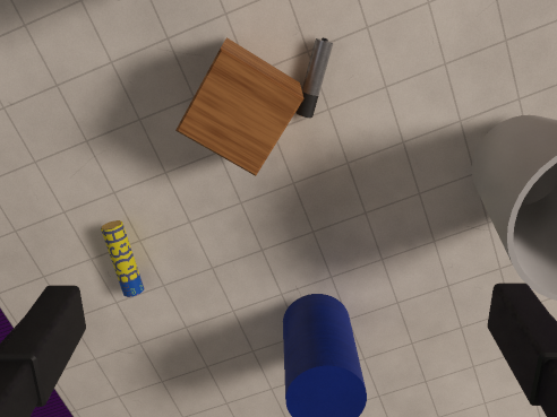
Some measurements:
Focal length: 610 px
- the cylinder at (322, 364) observed depth (inches): 13
- depth to the battery at (315, 76) (inches): 14
- depth to pixel (546, 394) (inches): 4
- distance between the cylinder at (322, 364) and the battery at (315, 76) (inches): 6
- closest between pixel (433, 215) and the cube at (241, 107): cube at (241, 107)
- distance camera to pixel (479, 303) (inches): 17
- depth of pixel (352, 163) (inches): 15
- pixel (150, 14) depth from viewpoint (inches): 14
